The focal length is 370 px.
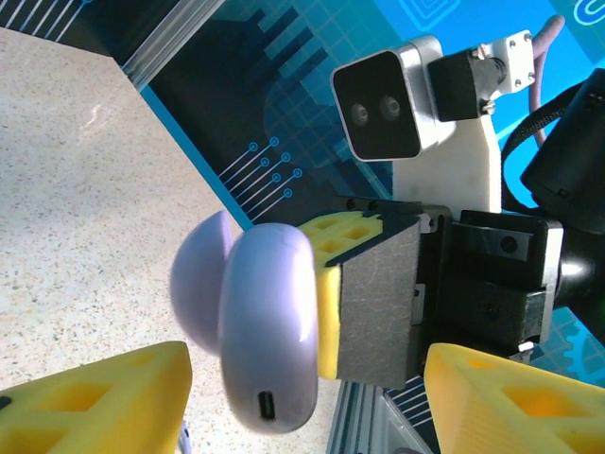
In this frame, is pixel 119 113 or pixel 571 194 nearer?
pixel 571 194

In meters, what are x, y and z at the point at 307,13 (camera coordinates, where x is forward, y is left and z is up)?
(0.626, -0.009, 0.364)

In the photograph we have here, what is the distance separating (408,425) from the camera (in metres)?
0.73

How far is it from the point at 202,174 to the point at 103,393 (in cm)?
66.1

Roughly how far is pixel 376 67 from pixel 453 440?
119 millimetres

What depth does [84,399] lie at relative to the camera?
0.07m

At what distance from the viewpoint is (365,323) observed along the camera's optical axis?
0.376 ft

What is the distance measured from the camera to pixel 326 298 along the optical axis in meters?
0.11

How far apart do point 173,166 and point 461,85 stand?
1.816ft

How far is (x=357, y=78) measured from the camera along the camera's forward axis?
145 millimetres

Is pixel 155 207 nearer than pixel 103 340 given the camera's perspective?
No

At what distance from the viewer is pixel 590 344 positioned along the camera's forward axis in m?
0.64

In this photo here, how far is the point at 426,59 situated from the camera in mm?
129

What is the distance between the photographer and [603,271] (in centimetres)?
19.2

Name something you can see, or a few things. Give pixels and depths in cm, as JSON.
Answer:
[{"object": "lilac case", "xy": [269, 323], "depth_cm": 6.8}]

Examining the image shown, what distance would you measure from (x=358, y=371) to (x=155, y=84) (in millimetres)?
757

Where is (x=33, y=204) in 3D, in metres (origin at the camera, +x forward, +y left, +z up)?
(0.358, 0.265, 0.021)

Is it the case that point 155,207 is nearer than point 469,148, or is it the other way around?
point 469,148
